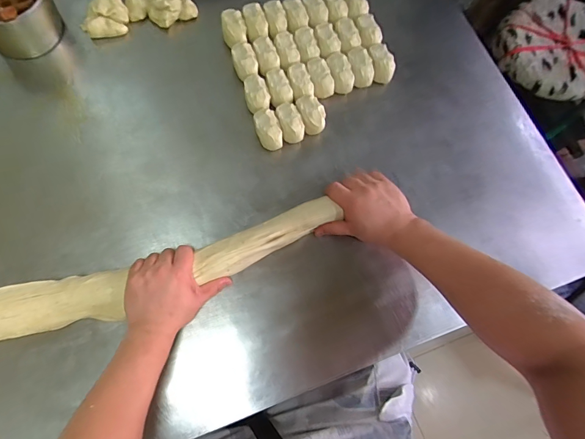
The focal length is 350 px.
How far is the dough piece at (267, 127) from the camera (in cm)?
60.6
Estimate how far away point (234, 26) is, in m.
0.633
